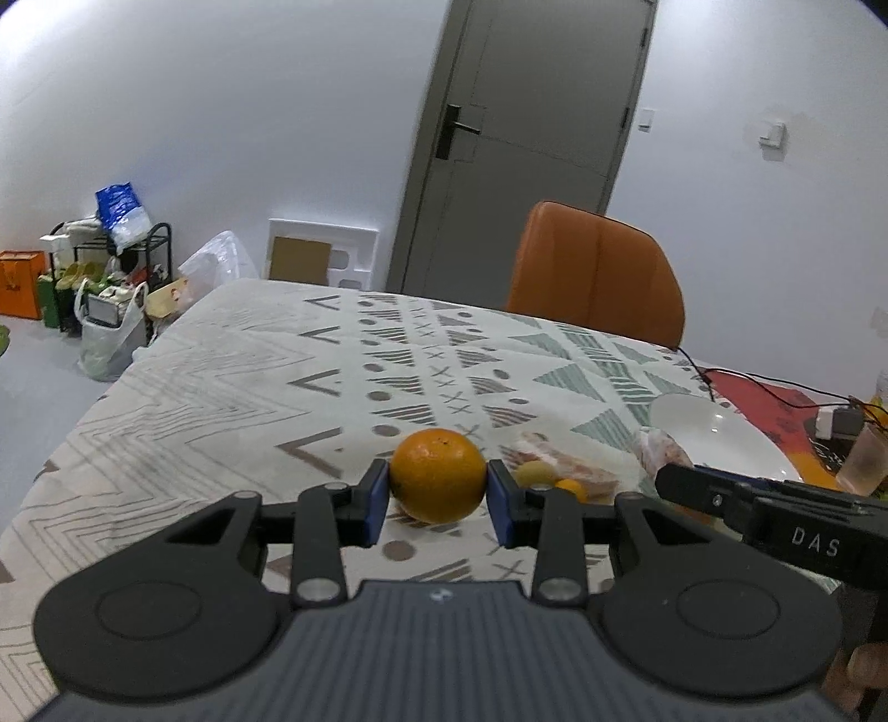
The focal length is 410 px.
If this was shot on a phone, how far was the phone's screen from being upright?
28°
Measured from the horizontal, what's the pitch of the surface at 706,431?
39°
